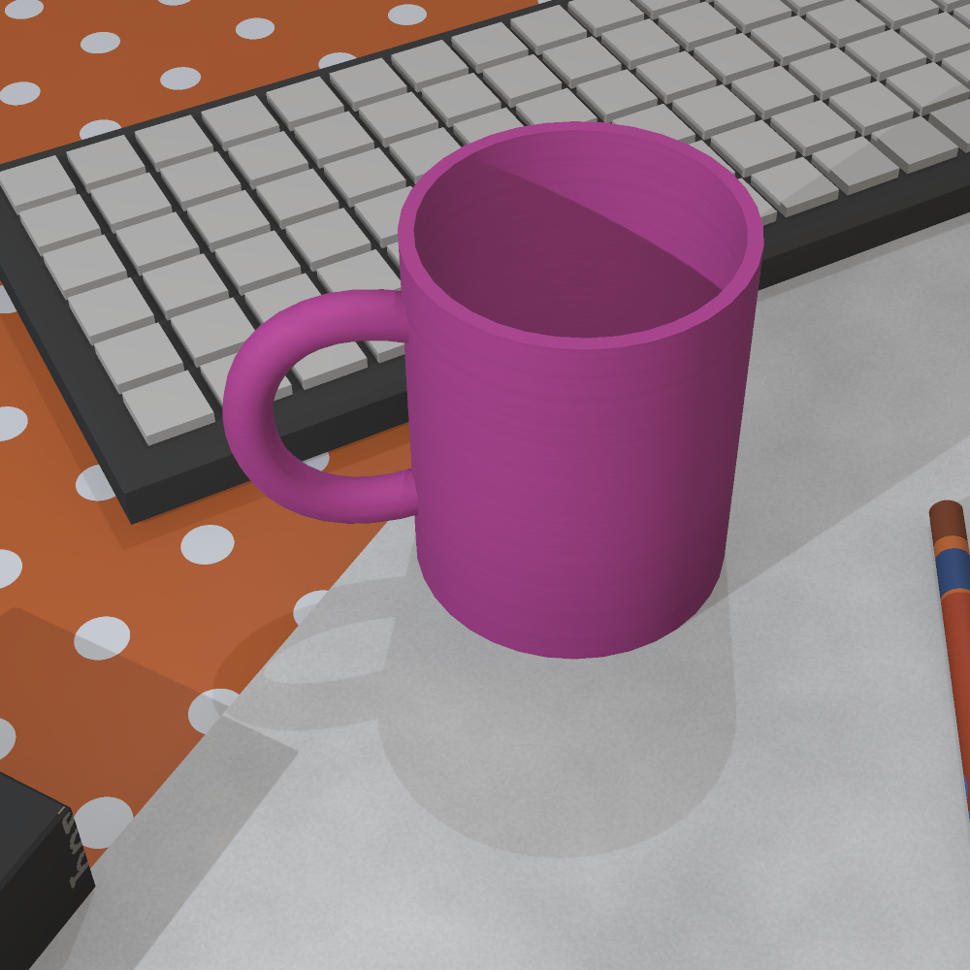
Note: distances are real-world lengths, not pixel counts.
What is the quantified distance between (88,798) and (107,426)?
0.301 feet

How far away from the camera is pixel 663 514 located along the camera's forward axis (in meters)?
0.35

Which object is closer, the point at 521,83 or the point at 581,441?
the point at 581,441

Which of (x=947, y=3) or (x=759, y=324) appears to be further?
(x=947, y=3)

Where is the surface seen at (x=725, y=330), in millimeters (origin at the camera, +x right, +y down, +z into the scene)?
(43, -28, 322)

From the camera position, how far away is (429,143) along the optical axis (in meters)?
0.47

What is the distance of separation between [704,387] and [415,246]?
0.199 feet

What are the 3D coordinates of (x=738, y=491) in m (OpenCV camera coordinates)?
(0.057, 0.001, 0.405)

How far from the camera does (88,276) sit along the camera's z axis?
437 mm

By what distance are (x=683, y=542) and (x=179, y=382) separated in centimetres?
12.6

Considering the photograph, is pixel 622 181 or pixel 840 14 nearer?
pixel 622 181

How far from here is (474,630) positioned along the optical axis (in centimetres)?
37.7

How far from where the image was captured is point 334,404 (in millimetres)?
409

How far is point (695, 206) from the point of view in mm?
355

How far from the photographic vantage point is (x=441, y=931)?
329 mm

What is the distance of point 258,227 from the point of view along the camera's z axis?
450 millimetres

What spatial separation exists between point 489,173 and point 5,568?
13.8 centimetres
